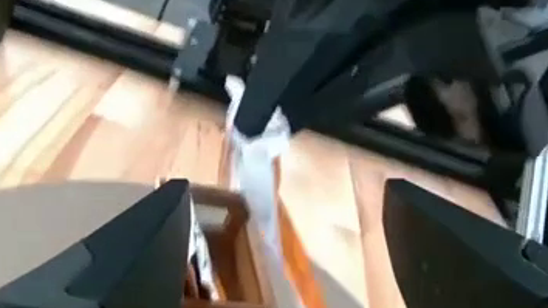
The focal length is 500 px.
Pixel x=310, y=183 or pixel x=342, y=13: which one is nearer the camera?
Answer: pixel x=342, y=13
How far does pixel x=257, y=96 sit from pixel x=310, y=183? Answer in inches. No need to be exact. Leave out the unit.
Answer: 15
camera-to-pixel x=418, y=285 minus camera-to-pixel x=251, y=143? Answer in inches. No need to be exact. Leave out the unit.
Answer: -2
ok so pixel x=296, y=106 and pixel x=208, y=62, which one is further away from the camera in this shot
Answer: pixel x=208, y=62
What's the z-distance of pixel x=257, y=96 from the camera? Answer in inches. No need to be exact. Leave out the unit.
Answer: 6
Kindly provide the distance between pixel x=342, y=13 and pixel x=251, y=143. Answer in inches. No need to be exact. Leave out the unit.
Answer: 2
